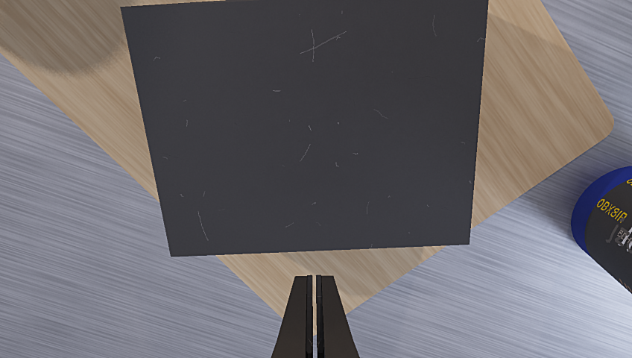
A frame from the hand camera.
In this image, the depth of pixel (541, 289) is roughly 11.2 inches.
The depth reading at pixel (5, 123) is 9.8 inches.
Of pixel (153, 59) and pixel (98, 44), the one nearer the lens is pixel (153, 59).
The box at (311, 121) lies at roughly 7.2 inches from the camera.
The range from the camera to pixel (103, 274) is 11.2 inches.
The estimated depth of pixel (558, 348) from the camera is 11.8 inches.
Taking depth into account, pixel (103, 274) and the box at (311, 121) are 7.7 inches apart.
